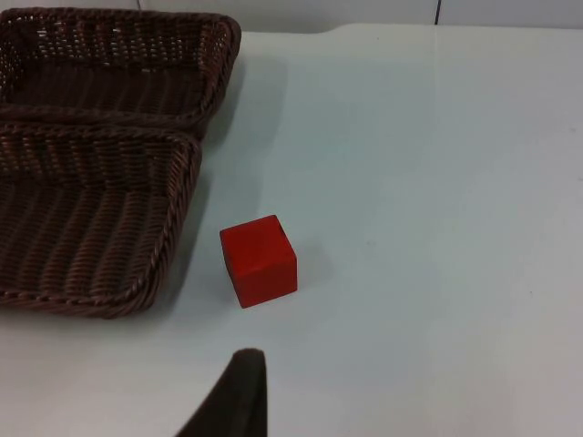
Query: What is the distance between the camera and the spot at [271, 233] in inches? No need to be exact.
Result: 17 in.
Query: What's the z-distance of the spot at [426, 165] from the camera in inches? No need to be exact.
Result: 22 in.
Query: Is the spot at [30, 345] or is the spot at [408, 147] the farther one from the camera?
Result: The spot at [408, 147].
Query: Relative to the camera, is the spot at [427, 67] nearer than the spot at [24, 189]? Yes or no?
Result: No.
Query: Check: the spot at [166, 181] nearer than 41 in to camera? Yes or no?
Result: Yes.
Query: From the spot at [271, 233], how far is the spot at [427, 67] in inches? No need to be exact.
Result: 14 in.
